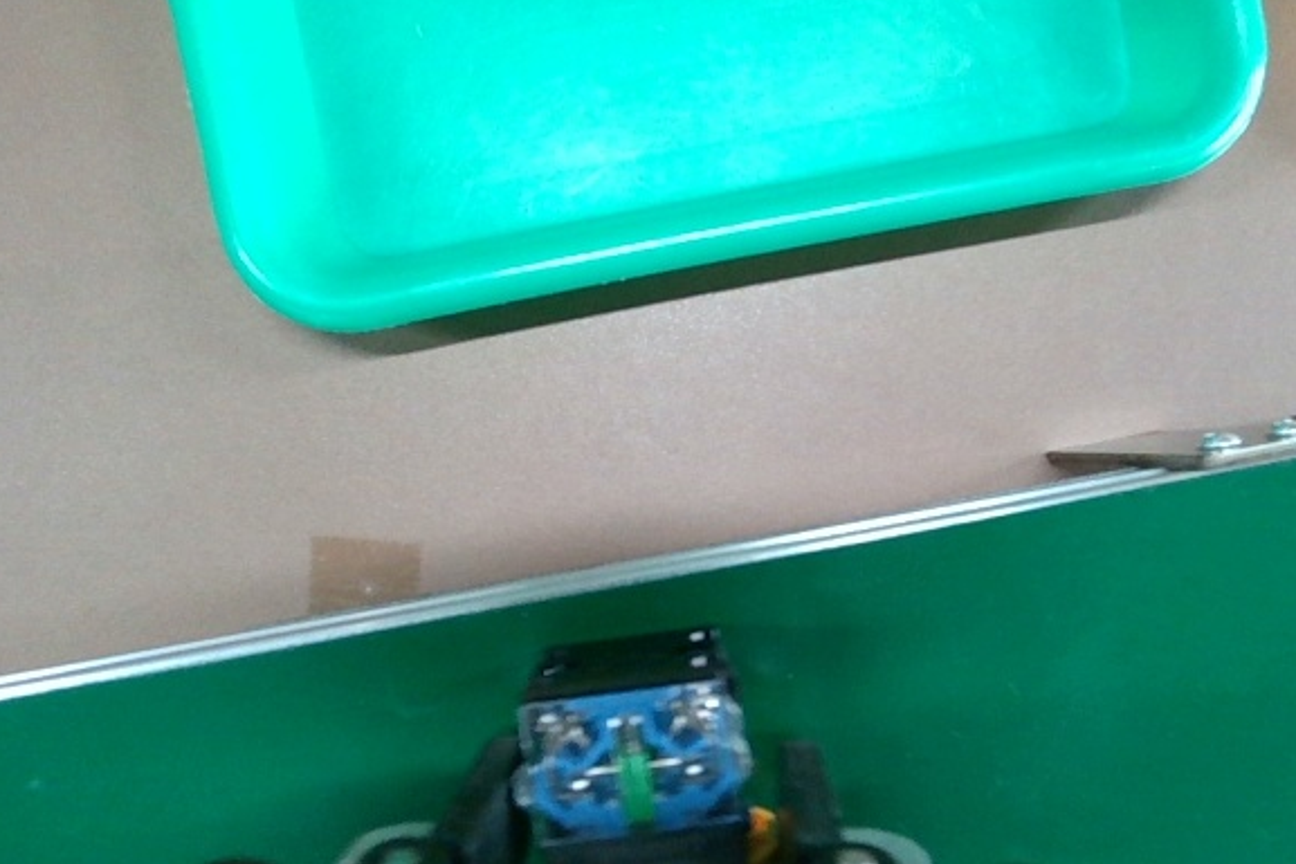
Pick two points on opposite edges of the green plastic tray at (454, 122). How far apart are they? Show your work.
Physical size ≈ 24.7 cm
Edge pixels: (201, 131), (1238, 131)
Size in the image = 1238 − 201 = 1037 px
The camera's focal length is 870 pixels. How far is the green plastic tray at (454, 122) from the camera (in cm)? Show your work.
Depth = focal length × physical size ÷ size in the image = 870 × 24.7 ÷ 1037 = 20.7 cm
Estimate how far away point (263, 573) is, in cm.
23.2
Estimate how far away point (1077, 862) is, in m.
0.171
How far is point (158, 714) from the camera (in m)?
0.163
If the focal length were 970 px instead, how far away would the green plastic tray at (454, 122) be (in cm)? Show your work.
Depth = focal length × physical size ÷ size in the image = 970 × 24.7 ÷ 1037 = 23.1 cm
